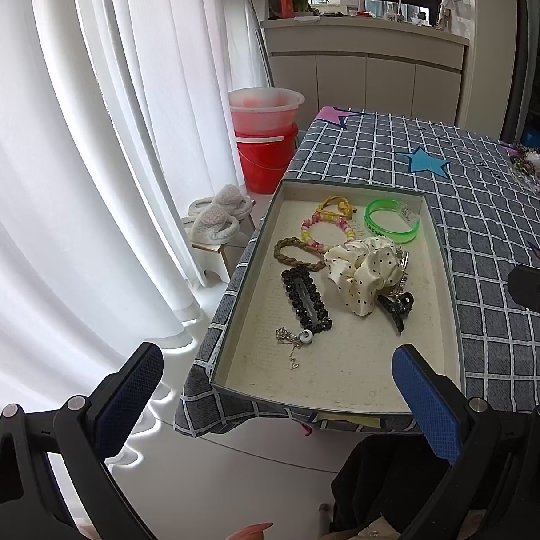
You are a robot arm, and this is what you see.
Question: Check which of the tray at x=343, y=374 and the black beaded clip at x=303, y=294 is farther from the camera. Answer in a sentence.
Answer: That's the black beaded clip.

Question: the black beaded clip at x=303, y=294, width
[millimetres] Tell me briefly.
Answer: Something like 29 mm.

